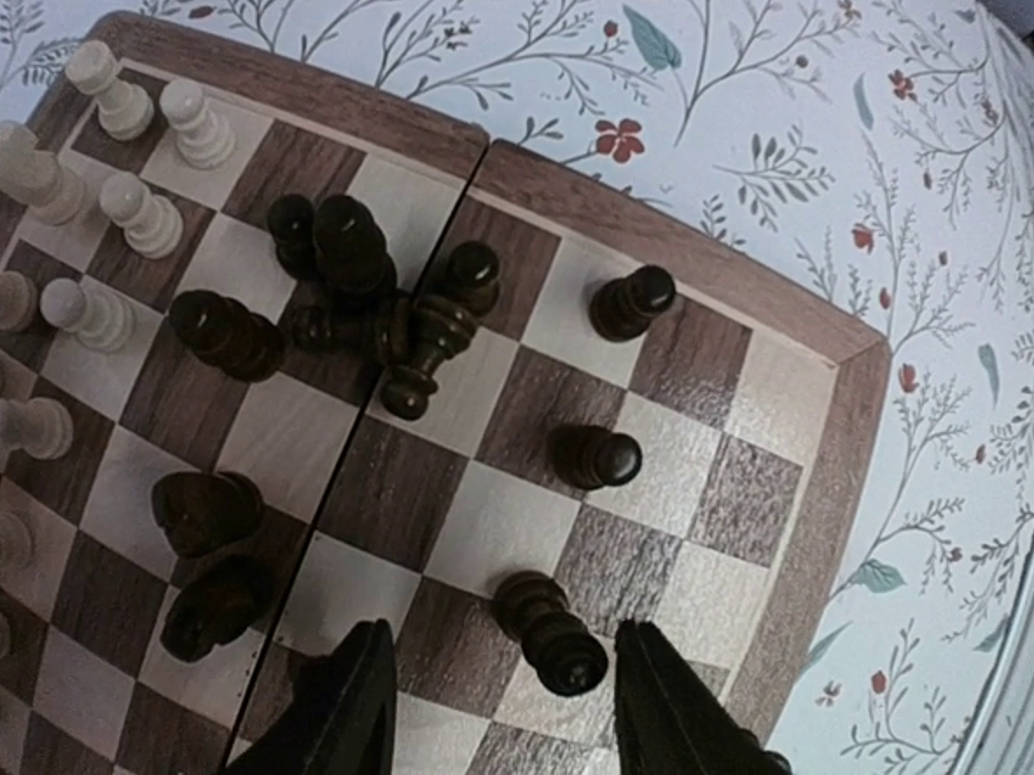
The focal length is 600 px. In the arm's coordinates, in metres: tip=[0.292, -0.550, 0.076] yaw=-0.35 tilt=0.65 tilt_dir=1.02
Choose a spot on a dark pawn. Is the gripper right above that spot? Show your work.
Dark pawn: at (569, 660)
Going straight down, the gripper lands at: (479, 596)
Offset right in the image ~ 0.011 m
Offset up in the image ~ -0.003 m
Image right, in the arm's axes = (cos(yaw), sin(yaw)) = (cos(-0.35), sin(-0.35)) = (0.939, -0.343)
Image up, in the arm's axes = (-sin(yaw), cos(yaw)) = (0.343, 0.939)
Move = offset right * image right + offset up * image up = 0.011 * (0.939, -0.343) + (-0.003) * (0.343, 0.939) = (0.009, -0.007) m
Target = tip + move = (0.292, -0.550) + (0.009, -0.007) = (0.301, -0.557) m
Distance to move = sqrt(0.009**2 + (-0.007)**2) = 0.011 m
Lined up (within 0.02 m)? 0.011 < 0.02, so yes
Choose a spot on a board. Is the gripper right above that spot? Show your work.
Board: at (747, 394)
Going straight down, the gripper lands at: (479, 596)
Offset right in the image ~ 0.074 m
Offset up in the image ~ 0.049 m
Image right, in the arm's axes = (cos(yaw), sin(yaw)) = (cos(-0.35), sin(-0.35)) = (0.939, -0.343)
Image up, in the arm's axes = (-sin(yaw), cos(yaw)) = (0.343, 0.939)
Move = offset right * image right + offset up * image up = 0.074 * (0.939, -0.343) + 0.049 * (0.343, 0.939) = (0.086, 0.021) m
Target = tip + move = (0.292, -0.550) + (0.086, 0.021) = (0.378, -0.529) m
Distance to move = sqrt(0.086**2 + 0.021**2) = 0.089 m
Lined up (within 0.02 m)? 0.089 >= 0.02, so no
